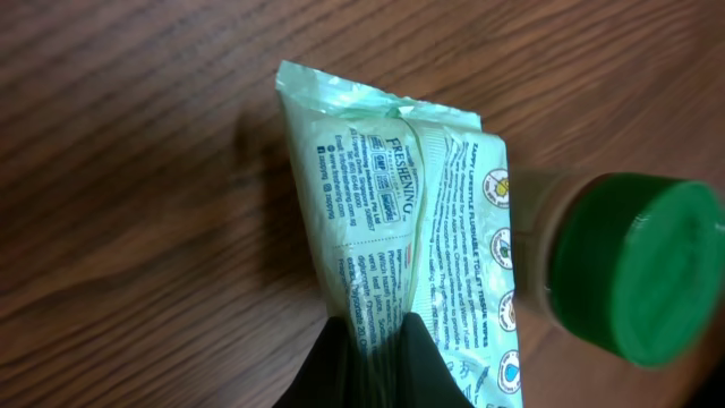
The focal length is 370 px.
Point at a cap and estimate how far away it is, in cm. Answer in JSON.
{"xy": [638, 260], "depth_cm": 11.8}
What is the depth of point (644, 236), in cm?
11.7
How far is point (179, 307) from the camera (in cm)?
13.9
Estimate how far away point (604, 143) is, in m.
0.224
